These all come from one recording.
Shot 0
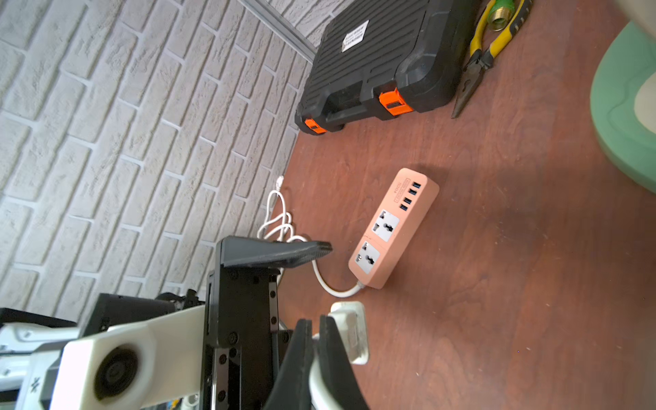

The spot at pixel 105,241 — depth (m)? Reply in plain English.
Looking through the camera, the spot at pixel 105,241 is about 0.530 metres away.
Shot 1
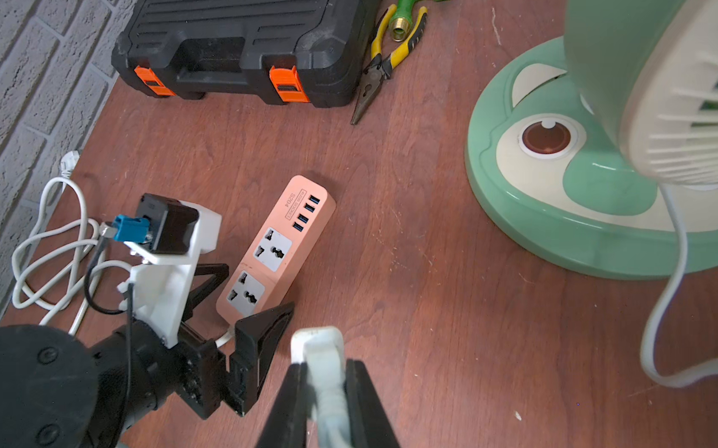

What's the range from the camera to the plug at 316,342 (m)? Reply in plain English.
The plug at 316,342 is at a depth of 0.091 metres.
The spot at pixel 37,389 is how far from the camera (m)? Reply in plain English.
The estimated depth of the spot at pixel 37,389 from the camera is 0.113 metres.
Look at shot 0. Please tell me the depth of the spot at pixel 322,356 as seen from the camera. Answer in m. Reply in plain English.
Measured from the camera, the spot at pixel 322,356 is 0.073 metres away.
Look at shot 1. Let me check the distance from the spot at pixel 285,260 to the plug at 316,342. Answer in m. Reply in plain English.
The 3D distance between the spot at pixel 285,260 and the plug at 316,342 comes to 0.201 metres.
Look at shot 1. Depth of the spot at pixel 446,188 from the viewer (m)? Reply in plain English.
The spot at pixel 446,188 appears at a camera distance of 0.305 metres.
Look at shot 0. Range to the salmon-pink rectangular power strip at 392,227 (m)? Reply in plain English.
The z-distance from the camera to the salmon-pink rectangular power strip at 392,227 is 0.306 metres.
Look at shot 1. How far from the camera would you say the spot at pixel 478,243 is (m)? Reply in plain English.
The spot at pixel 478,243 lies at roughly 0.283 metres from the camera.
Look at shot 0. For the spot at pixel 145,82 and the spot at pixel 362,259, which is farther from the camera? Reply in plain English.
Out of the spot at pixel 145,82 and the spot at pixel 362,259, the one further from the camera is the spot at pixel 145,82.
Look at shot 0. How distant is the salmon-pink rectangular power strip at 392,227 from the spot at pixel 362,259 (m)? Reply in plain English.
The distance separating the spot at pixel 362,259 and the salmon-pink rectangular power strip at 392,227 is roughly 0.063 metres.
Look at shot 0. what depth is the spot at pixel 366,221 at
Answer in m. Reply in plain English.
The range from the camera to the spot at pixel 366,221 is 0.388 metres.
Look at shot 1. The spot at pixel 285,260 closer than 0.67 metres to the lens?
Yes
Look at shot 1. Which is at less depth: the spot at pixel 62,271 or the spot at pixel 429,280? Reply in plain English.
The spot at pixel 62,271 and the spot at pixel 429,280 differ in depth, and the closer of them is the spot at pixel 429,280.
